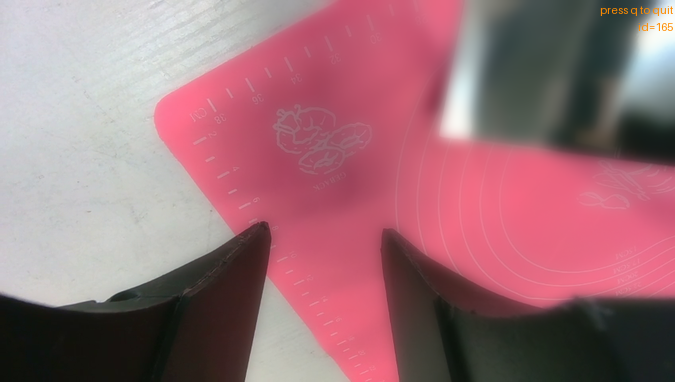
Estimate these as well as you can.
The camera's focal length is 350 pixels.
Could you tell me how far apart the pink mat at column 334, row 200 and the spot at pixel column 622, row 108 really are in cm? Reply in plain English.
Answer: Close to 13 centimeters.
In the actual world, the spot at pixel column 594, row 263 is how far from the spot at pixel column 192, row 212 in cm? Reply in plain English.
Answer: Just about 25 centimeters.
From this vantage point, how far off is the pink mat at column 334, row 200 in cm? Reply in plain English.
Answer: I'd estimate 18 centimeters.
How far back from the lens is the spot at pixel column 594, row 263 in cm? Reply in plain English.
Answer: It's roughly 22 centimeters from the lens.
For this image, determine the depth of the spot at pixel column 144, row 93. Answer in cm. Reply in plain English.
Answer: About 14 centimeters from the camera.
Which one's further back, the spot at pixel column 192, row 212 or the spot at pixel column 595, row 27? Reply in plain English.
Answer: That's the spot at pixel column 192, row 212.
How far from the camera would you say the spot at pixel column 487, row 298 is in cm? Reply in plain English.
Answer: It's roughly 7 centimeters from the lens.
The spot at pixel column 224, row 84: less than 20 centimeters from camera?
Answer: yes
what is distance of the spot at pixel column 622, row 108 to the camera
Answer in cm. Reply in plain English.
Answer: Around 14 centimeters.
